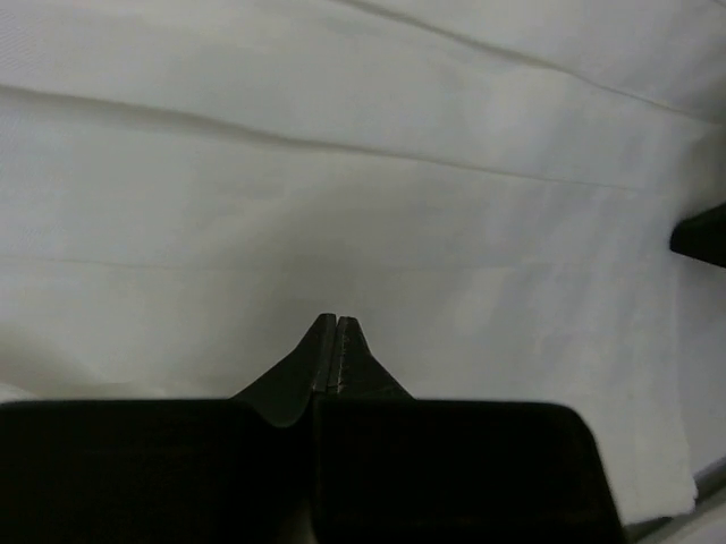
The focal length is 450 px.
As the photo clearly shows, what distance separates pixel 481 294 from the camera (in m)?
0.209

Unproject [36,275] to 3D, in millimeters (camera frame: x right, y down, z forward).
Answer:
(-121, 0, 168)

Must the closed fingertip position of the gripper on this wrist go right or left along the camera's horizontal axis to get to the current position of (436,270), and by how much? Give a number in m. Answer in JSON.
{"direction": "right", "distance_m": 0.042}

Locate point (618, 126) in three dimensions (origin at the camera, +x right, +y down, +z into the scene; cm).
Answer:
(12.0, -6.8, 20.0)

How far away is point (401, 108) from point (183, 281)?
0.112 metres

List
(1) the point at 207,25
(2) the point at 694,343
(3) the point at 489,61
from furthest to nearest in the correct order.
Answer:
(2) the point at 694,343 → (3) the point at 489,61 → (1) the point at 207,25

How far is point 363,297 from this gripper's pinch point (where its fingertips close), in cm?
4.9

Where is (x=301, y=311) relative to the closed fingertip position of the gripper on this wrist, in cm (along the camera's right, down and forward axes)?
(-1.8, -0.2, 4.3)

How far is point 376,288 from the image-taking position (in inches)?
7.77

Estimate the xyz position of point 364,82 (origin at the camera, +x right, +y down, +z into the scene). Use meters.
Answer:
(0.004, -0.076, 0.173)

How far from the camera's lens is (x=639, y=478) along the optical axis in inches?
10.61

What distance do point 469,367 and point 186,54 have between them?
181mm

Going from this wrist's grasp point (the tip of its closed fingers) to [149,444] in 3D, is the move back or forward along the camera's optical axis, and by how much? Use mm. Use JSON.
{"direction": "back", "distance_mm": 117}

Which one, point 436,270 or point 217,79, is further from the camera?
point 436,270

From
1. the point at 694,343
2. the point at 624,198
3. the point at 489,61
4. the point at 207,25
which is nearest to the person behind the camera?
the point at 207,25

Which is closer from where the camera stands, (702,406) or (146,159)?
(146,159)

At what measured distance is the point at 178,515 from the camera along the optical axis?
0.098 ft

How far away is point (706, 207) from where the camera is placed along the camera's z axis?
0.731 feet

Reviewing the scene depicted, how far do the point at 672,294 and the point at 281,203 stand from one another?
0.209 m

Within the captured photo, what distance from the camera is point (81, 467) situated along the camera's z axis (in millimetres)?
31

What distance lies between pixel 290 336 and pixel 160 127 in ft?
0.320

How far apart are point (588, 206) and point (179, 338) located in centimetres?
19.3

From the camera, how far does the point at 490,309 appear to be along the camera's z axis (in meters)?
0.213

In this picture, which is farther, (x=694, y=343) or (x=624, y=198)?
(x=694, y=343)

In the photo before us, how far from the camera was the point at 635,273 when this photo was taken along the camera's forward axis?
0.225 m

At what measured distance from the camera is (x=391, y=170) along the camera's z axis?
18.4cm

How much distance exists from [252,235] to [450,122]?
94 millimetres
